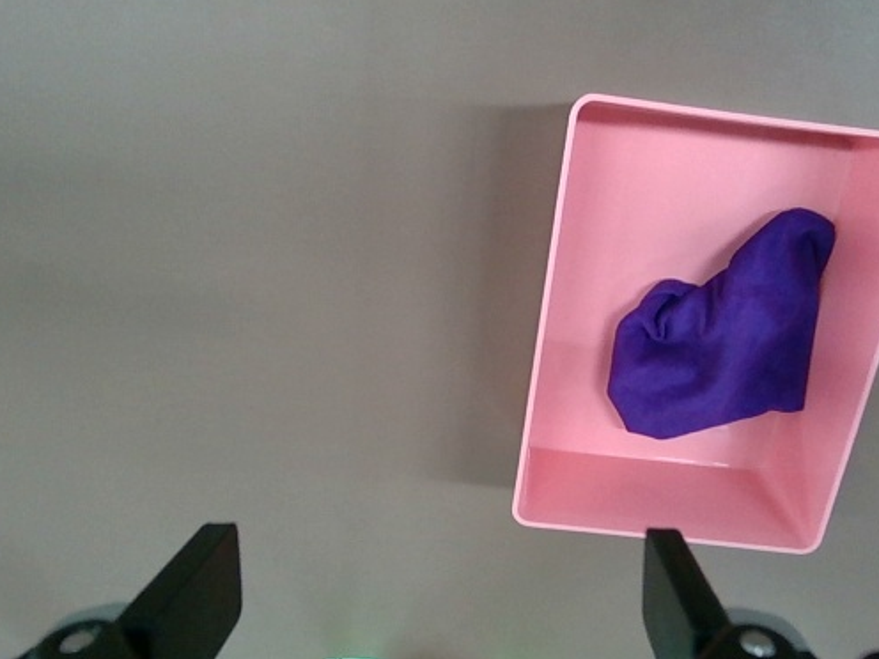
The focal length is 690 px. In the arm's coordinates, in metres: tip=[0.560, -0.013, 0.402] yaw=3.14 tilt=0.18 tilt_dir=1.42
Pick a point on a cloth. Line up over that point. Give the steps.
Cloth: pixel (713, 353)
Spot straight below the gripper: (489, 221)
Error right in the image ≈ 0.175 m
Error up in the image ≈ -0.099 m
Image right, in the arm's axes = (cos(yaw), sin(yaw)) = (cos(3.14), sin(3.14)) = (-1.000, 0.002)
Image up, in the arm's axes = (-sin(yaw), cos(yaw)) = (-0.002, -1.000)
Move = error right × image right + error up × image up = 0.175 × (-1.000, 0.002) + (-0.099) × (-0.002, -1.000) = (-0.175, 0.099) m
New position = tip + move = (0.560, -0.013) + (-0.175, 0.099) = (0.385, 0.086) m
Distance to move = √((-0.175)² + 0.099²) = 0.201 m
Lined up to begin with (within 0.02 m)? 0.201 ≥ 0.02, so no
